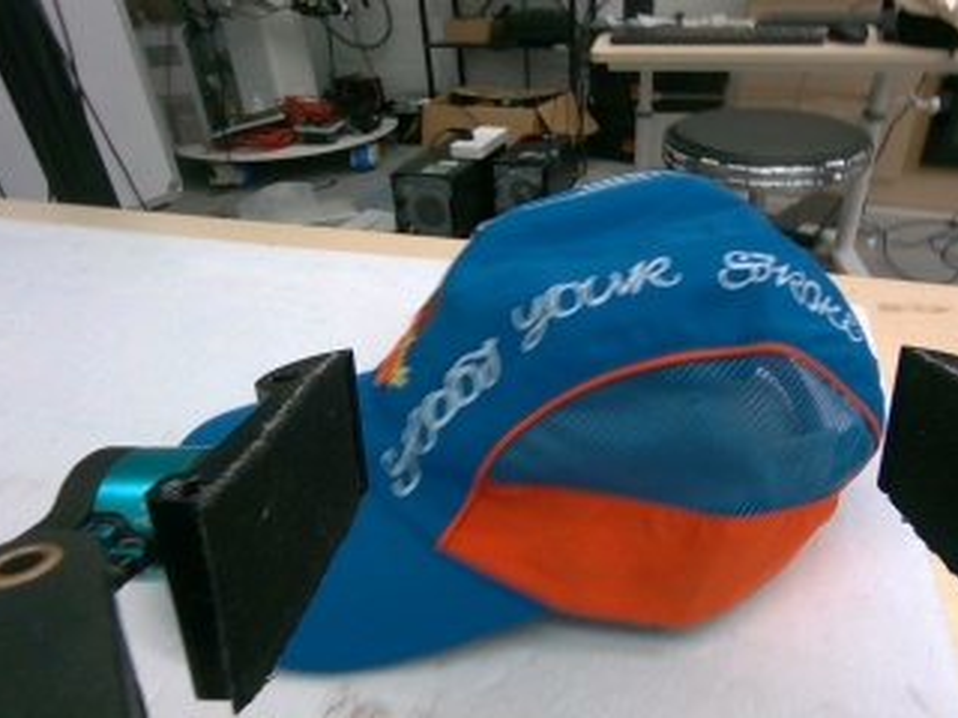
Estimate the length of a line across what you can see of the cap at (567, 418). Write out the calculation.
Real size ≈ 13.7 cm
Opposite edges: (540, 202), (593, 617)
Size in the image = sqrt((593 - 540)^2 + (617 - 202)^2) = 418 px
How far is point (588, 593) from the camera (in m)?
0.188
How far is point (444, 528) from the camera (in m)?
0.195
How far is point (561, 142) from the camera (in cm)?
185.5
